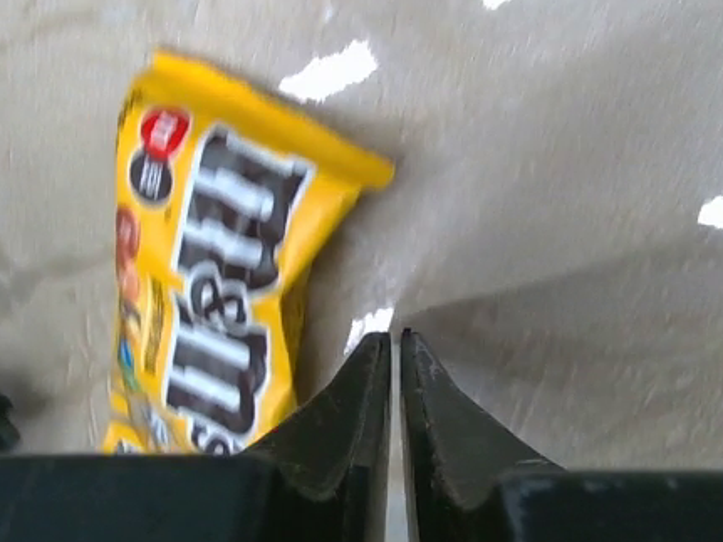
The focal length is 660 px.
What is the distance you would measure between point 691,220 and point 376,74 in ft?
0.229

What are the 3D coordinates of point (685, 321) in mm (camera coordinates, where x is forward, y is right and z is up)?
(130, 66, -10)

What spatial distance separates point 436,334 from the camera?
0.500 feet

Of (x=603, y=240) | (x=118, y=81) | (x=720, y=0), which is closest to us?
(x=720, y=0)

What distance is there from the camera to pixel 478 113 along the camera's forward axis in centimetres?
13.3

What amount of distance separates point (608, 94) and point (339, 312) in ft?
0.254

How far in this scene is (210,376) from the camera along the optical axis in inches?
6.22

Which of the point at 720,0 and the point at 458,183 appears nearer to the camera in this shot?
the point at 720,0

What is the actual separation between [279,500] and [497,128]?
0.347 ft

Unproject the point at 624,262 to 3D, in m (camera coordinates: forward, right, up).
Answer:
(0.131, 0.054, 0.002)

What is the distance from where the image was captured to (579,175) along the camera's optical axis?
0.424 feet

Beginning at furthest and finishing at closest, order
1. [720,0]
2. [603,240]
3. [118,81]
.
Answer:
1. [118,81]
2. [603,240]
3. [720,0]

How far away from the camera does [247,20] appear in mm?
145

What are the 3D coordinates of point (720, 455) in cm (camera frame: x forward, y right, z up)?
(13.6, 7.7, -4.0)

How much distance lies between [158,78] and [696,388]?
0.136 meters

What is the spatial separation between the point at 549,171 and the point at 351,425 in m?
0.069

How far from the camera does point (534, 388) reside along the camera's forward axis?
0.148m

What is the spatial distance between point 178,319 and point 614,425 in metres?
0.102

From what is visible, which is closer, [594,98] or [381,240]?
[594,98]

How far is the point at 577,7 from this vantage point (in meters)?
0.120

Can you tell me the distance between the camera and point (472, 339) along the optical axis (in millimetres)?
149

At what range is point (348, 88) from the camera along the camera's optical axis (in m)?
0.141

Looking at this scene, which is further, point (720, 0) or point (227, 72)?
point (227, 72)
